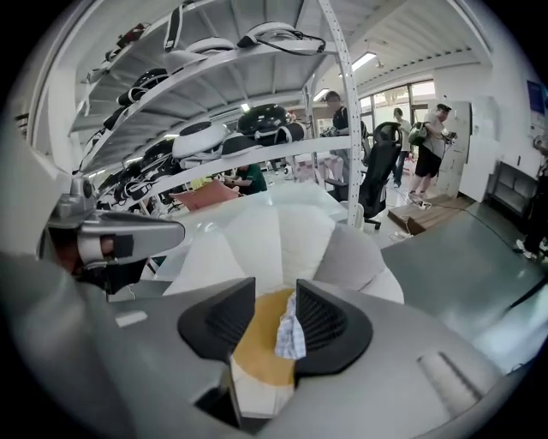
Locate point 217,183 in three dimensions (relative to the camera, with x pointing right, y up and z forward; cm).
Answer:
(-55.1, 31.5, 115.0)

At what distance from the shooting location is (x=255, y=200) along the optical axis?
104.6cm

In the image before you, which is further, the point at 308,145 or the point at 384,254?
the point at 384,254

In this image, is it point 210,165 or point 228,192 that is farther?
point 228,192

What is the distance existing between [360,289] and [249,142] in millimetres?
696

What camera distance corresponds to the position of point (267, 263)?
50.6cm

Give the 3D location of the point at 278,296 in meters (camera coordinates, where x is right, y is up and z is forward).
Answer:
(0.012, -0.326, 0.485)

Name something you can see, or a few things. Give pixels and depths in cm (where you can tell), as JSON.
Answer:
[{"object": "cloth", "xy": [291, 330]}, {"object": "seat", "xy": [274, 241], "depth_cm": 50.8}]

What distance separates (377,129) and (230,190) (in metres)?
1.438

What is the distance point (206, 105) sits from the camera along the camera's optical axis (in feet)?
2.207

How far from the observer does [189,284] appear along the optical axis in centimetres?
39.2

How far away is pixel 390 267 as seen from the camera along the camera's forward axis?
0.627 meters

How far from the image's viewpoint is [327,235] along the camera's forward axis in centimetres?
50.3

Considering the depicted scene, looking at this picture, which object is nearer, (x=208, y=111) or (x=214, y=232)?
(x=214, y=232)

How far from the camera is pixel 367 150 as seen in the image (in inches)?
94.59

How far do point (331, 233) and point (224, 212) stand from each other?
80.6cm

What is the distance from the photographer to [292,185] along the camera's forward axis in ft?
3.734

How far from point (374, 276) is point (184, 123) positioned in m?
1.546
